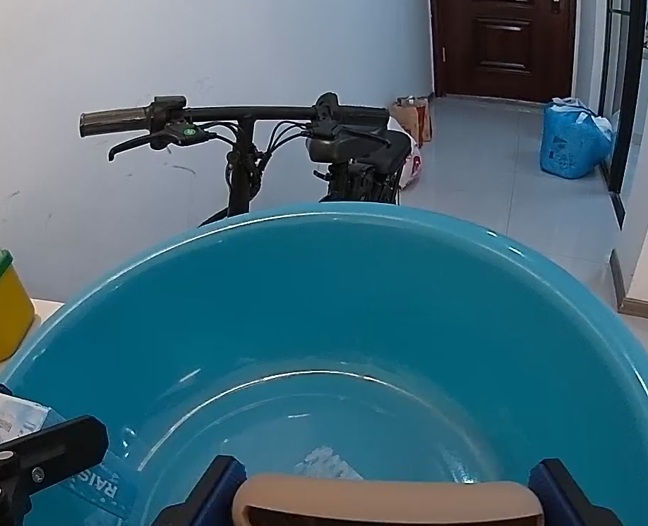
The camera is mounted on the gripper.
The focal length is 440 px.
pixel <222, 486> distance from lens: 9 centimeters.
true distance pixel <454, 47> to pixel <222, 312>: 381 centimeters.
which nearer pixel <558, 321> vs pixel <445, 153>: Pixel <558, 321>.
